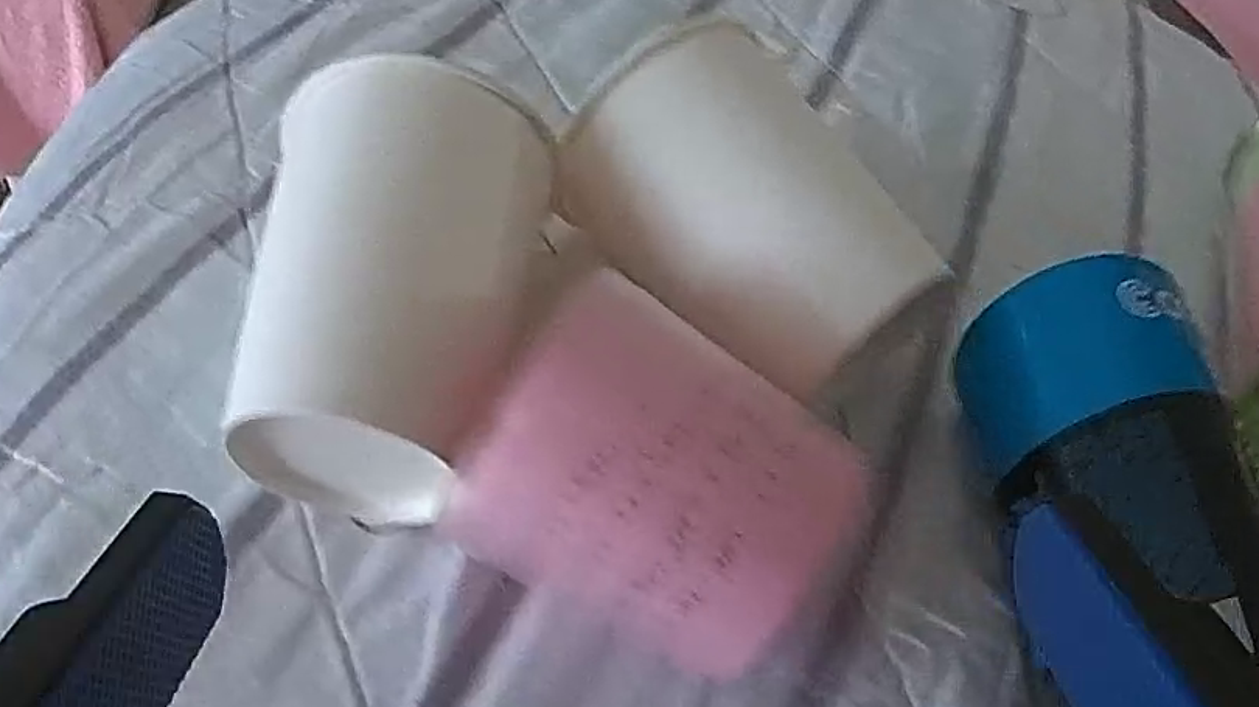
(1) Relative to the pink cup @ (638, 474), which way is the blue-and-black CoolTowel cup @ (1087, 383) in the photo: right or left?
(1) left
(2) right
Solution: (2)
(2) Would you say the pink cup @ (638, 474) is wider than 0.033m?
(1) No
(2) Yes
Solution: (2)
